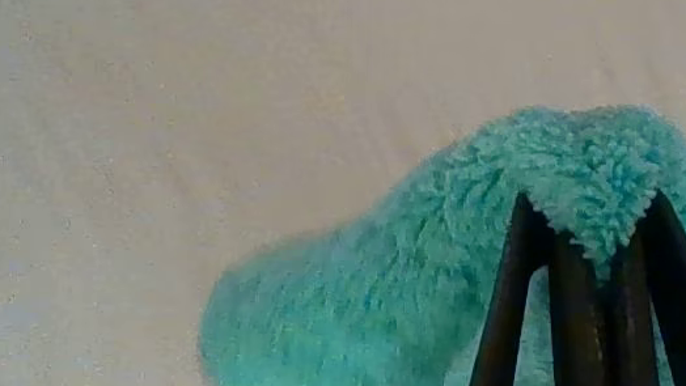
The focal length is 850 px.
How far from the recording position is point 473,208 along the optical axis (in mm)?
130

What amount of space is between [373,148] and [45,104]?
0.163m

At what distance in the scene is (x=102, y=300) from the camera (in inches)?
15.01

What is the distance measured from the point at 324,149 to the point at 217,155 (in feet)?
0.161

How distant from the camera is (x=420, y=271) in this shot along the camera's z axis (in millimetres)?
139

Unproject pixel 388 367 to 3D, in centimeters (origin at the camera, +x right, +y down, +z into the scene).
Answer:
(0.8, 3.0, 14.7)

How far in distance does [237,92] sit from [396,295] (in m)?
0.313

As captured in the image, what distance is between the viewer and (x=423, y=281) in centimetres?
13.9

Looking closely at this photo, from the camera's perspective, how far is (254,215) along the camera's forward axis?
1.303 ft

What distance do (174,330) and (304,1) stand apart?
7.87 inches

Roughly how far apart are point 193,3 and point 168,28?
2.1 cm

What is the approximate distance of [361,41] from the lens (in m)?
0.456

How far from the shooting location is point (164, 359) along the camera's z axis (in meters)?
0.361

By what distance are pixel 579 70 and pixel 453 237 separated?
1.055 feet

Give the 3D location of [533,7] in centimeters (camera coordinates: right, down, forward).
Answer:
(10.5, -10.2, 46.0)

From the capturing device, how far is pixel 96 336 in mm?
371

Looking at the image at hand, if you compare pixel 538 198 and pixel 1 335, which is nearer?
pixel 538 198

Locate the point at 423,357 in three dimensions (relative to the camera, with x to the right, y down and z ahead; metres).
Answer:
(0.014, 0.028, 0.143)

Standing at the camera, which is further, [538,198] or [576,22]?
[576,22]

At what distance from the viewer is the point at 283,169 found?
41.1 cm
